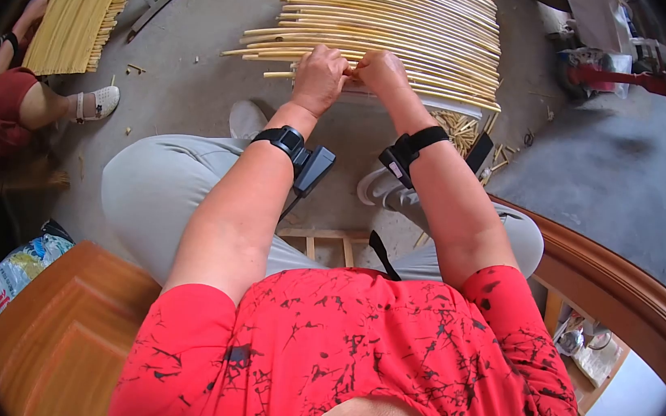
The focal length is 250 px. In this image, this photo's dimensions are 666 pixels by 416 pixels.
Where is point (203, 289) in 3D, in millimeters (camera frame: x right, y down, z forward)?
(-99, 61, 164)

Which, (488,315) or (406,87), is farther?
(406,87)

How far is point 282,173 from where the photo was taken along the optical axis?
29.1 cm

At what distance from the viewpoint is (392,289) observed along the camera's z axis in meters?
0.222

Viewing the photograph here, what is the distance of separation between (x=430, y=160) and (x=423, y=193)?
4.6 cm

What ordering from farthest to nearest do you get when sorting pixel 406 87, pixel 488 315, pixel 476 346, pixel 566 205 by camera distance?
pixel 566 205 → pixel 406 87 → pixel 488 315 → pixel 476 346

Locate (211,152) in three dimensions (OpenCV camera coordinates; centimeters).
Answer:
(-16.2, -7.5, 29.8)

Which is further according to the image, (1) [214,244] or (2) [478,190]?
(2) [478,190]

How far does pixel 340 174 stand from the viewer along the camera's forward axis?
2.209ft

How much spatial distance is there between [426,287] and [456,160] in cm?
14.9

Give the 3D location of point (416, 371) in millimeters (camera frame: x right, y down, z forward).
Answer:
(63, 122, 149)

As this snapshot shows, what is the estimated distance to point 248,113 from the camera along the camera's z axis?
54.8 centimetres

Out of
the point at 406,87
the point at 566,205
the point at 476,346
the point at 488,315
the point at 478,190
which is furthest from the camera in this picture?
the point at 566,205

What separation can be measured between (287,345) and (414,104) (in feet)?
0.984

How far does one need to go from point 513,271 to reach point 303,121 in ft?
1.023

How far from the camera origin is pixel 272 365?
133 millimetres

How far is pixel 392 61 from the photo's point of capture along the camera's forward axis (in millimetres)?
305

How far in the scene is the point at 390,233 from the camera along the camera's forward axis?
0.757 meters

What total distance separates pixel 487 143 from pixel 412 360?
2.692 ft

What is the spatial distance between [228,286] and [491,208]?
0.290 metres

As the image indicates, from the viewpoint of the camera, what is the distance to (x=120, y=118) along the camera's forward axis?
1.649 feet

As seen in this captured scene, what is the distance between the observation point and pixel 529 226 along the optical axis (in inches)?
13.18

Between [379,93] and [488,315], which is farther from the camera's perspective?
[379,93]
